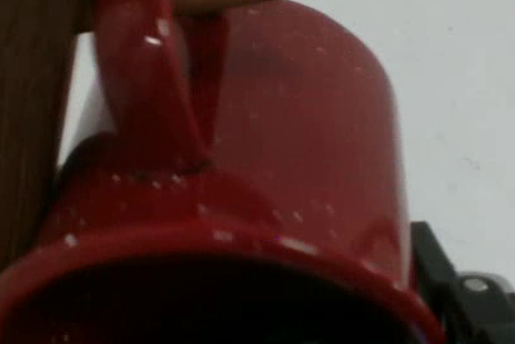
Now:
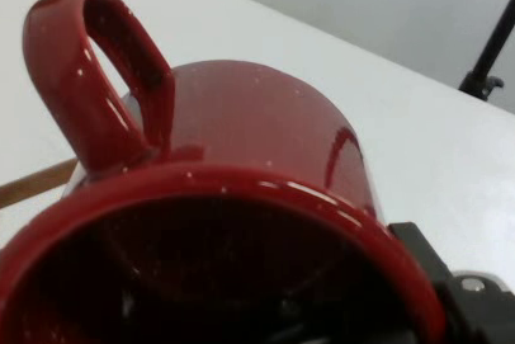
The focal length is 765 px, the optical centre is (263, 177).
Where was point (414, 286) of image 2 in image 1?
moved
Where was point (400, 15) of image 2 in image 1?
out of view
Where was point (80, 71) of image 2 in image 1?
moved
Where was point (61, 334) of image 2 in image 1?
moved
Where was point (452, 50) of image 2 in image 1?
out of view
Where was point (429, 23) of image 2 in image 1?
out of view
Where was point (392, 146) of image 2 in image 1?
out of view
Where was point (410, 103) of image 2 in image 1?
out of view
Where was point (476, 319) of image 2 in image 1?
on the gripper
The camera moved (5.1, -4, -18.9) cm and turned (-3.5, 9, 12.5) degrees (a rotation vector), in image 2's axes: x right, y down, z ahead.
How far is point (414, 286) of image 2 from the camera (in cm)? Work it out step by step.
In image 1: it moved, so can't triangulate
Estimated depth ≈ 13.8 cm
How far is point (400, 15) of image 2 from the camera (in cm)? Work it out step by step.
In image 1: out of view, so can't triangulate
Estimated depth ≈ 116.1 cm
